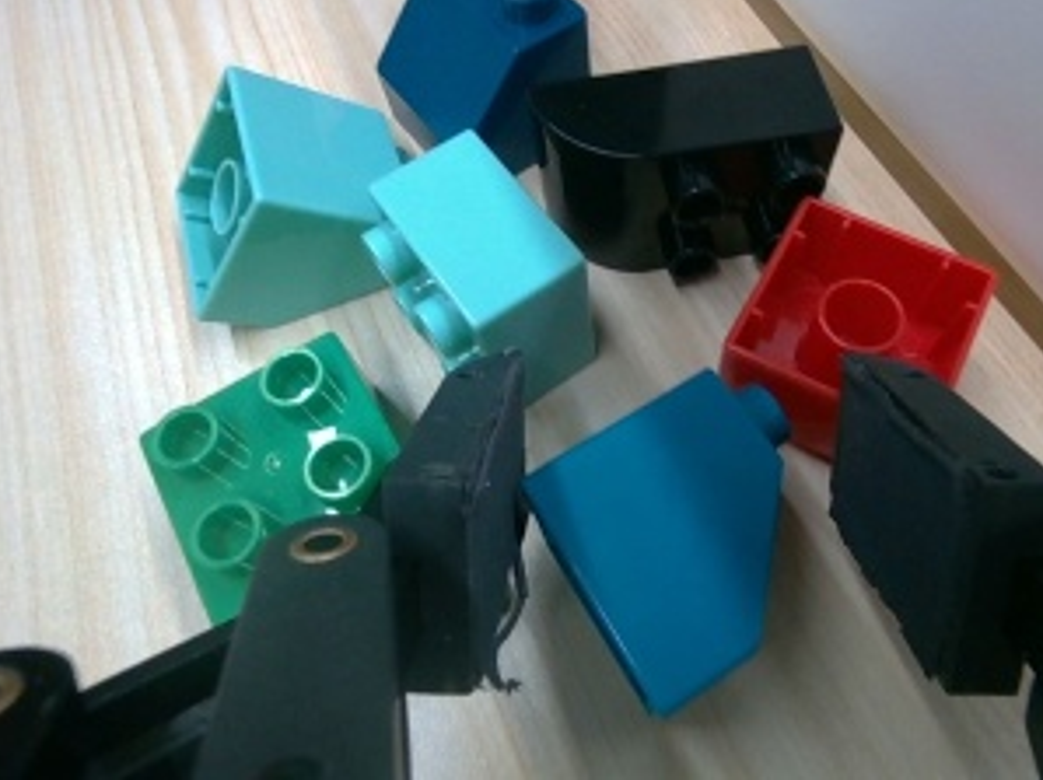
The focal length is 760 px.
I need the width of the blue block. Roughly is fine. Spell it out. three centimetres
